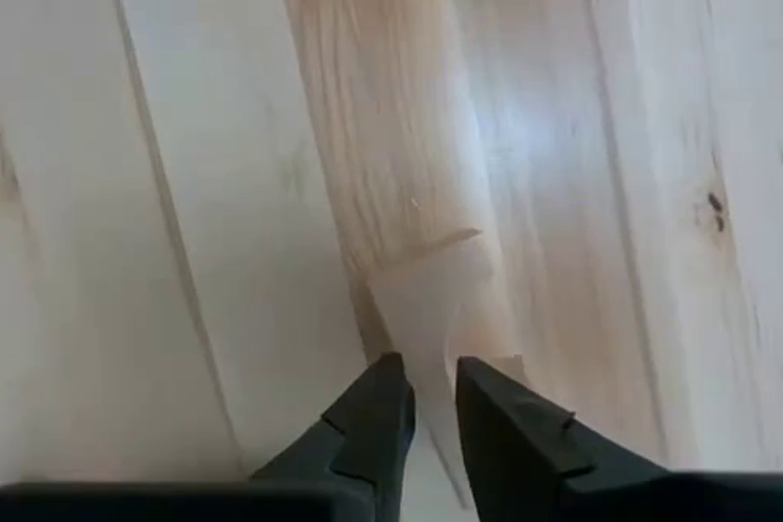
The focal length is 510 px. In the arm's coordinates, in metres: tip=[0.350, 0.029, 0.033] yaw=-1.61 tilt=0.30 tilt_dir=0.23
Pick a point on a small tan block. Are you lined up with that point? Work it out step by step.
Small tan block: pixel (426, 309)
Spot straight below the gripper: (430, 347)
Error right in the picture ~ -0.001 m
Error up in the picture ~ 0.011 m
Picture right, in the arm's axes = (cos(yaw), sin(yaw)) = (cos(-1.61), sin(-1.61)) = (-0.039, -0.999)
Picture up, in the arm's axes = (-sin(yaw), cos(yaw)) = (0.999, -0.039)
Move = error right * picture right + error up * picture up = -0.001 * (-0.039, -0.999) + 0.011 * (0.999, -0.039) = (0.011, 0.001) m
New position = tip + move = (0.350, 0.029) + (0.011, 0.001) = (0.361, 0.030) m
Length of the move = sqrt(0.011**2 + 0.001**2) = 0.011 m
Lined up (within 0.02 m)? 0.011 < 0.02, so yes
